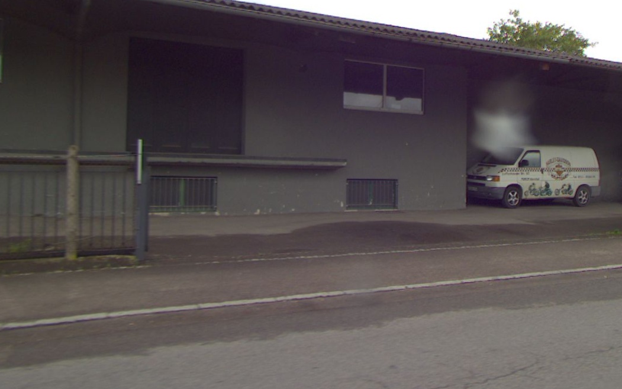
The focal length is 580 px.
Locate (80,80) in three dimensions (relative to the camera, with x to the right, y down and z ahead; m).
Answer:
(-4.94, -2.39, 13.15)

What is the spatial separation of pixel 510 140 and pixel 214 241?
11.2 m

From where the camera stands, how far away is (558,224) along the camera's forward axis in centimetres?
1318

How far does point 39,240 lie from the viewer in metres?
9.64

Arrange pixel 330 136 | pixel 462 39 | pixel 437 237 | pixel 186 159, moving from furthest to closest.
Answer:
1. pixel 330 136
2. pixel 186 159
3. pixel 462 39
4. pixel 437 237

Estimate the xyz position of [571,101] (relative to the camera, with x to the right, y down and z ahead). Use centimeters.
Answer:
(959, -326, 2038)

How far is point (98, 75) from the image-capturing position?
43.5 ft

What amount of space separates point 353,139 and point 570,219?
5.93 metres

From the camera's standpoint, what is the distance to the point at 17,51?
41.6 ft

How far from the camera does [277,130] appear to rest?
1483 centimetres

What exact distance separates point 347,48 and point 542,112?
9.56m

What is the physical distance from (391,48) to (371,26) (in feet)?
4.19

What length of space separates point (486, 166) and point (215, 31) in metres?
8.73

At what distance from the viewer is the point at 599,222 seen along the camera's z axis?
13447 millimetres

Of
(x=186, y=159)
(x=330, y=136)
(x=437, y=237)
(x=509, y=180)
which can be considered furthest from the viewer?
(x=509, y=180)

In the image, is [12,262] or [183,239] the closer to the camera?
[12,262]

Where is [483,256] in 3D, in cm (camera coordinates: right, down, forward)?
(293, 101, 966)

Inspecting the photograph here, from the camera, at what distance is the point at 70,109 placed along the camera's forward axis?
12976 mm

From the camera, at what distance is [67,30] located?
42.5ft

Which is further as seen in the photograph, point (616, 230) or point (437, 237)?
point (616, 230)

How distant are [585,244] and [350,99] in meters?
7.30

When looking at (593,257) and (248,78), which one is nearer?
(593,257)

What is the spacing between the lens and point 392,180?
16.2 metres
